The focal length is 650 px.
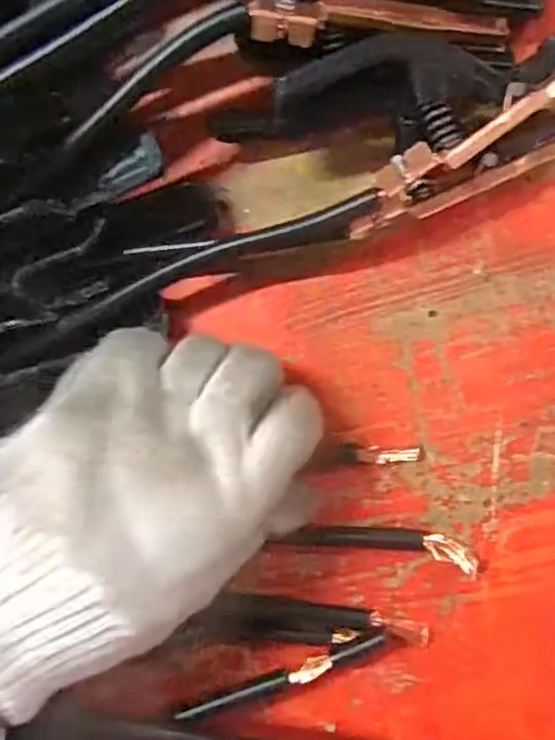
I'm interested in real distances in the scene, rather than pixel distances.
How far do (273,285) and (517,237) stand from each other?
0.345 ft

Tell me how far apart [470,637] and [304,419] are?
0.12m

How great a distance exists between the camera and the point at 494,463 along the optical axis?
26.7 cm

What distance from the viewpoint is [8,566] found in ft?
0.70

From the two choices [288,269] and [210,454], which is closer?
[210,454]

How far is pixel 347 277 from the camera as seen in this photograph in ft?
0.90

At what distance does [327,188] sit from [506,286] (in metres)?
0.09

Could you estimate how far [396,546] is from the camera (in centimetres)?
28.1

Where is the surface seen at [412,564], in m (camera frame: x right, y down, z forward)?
(0.059, 0.083, 0.280)

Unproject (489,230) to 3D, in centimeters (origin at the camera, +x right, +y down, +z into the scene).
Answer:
(8.8, -5.8, 25.7)

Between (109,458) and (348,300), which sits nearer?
(109,458)

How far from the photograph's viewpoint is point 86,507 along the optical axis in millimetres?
207

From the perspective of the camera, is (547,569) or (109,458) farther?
(547,569)

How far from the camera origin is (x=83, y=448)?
21.4 centimetres

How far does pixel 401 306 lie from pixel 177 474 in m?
0.12

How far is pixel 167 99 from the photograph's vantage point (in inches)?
10.74

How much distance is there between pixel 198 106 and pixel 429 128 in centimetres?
10.6

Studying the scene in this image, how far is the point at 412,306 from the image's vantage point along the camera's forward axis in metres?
0.27

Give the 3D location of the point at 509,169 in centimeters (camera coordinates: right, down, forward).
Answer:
(9.0, -7.8, 23.8)

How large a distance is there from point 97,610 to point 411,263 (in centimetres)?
17.2

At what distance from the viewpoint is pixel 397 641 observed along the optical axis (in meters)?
0.28
